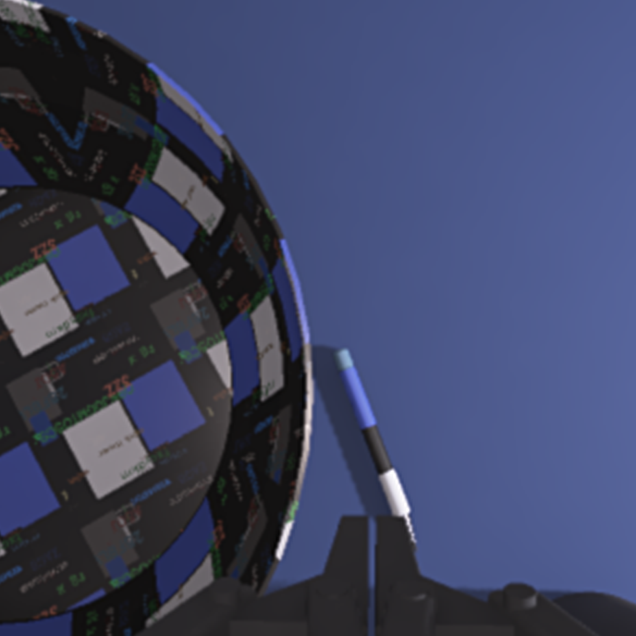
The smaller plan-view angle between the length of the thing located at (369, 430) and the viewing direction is 19 deg.
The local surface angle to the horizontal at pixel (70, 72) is 77 deg.
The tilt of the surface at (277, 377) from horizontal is 71 deg.
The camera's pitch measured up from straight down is 6 deg.
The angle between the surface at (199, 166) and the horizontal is 75 deg.
